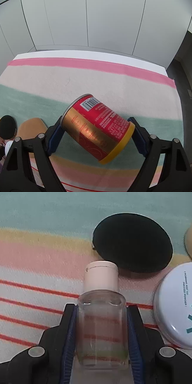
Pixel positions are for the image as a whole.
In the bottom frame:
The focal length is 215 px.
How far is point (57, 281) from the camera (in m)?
0.139
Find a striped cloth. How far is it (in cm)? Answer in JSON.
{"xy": [31, 203], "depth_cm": 17.0}
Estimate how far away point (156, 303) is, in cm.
12.3
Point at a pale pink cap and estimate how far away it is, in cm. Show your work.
Location: (101, 277)
Edge pixels: (84, 276), (117, 276)
Apparent span = 117 − 84 = 33 px
Real span ≈ 1.9 cm
Depth = focal length × real span / apparent span = 215 × 1.9 / 33 = 12.4 cm
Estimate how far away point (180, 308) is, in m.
0.118
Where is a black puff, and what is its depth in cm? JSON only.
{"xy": [132, 241], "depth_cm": 14.6}
